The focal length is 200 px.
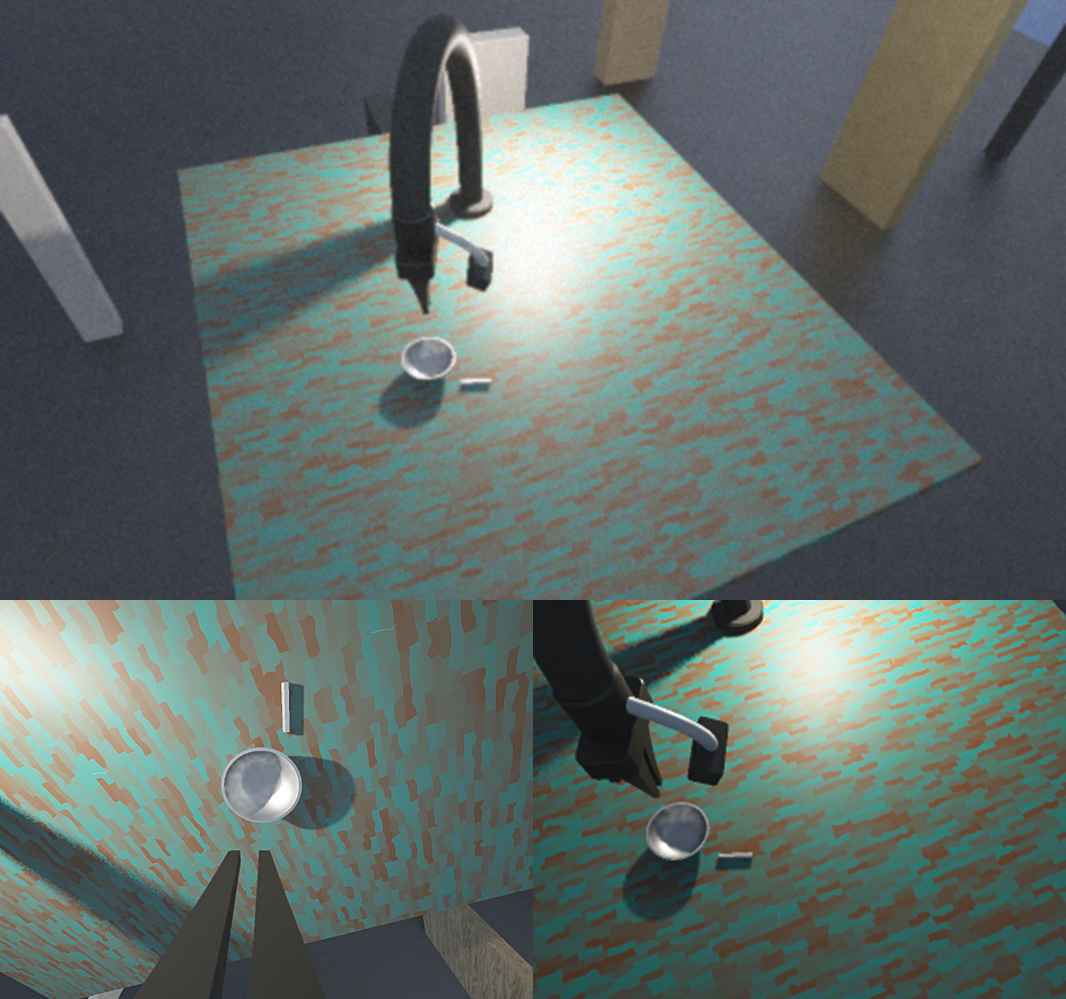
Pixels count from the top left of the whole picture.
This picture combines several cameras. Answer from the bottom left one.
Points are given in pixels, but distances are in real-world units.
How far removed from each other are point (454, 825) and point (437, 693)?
168 mm

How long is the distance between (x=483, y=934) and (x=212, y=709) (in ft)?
4.94

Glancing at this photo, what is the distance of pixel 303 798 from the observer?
9.36 inches

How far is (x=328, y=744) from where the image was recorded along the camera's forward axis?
21.1cm

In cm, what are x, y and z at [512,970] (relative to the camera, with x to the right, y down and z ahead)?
(102.7, 71.4, 81.6)

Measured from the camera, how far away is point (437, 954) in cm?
180.5

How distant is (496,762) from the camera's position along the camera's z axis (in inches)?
8.53

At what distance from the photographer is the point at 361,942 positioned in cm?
174.5

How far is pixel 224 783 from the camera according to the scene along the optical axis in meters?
0.20

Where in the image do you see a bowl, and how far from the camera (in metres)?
[261,784], 0.226 metres

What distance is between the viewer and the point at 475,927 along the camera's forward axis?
0.96 metres

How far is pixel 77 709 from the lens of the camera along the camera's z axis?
199 millimetres

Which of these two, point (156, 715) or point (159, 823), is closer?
point (156, 715)

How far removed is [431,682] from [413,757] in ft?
0.23

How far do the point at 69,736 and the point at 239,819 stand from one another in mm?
204

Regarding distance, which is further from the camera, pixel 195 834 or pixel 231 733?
pixel 195 834

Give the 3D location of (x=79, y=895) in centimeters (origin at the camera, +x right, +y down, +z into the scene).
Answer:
(-29.9, 15.4, 31.2)

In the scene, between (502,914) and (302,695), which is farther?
(502,914)
